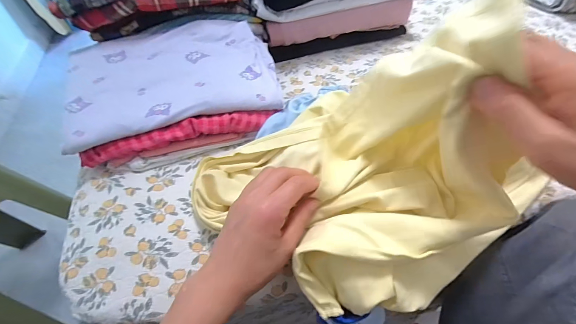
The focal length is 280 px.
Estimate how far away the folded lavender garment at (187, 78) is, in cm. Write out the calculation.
Edge pixels: (65, 103), (272, 58)
Real size: about 33.3 cm
Size in pixels = sqrt((272 - 65)^2 + (103 - 58)^2) = 212 px
Depth = focal length * real size / size in pixels = 280 * 33.3 / 212 = 44.0 cm
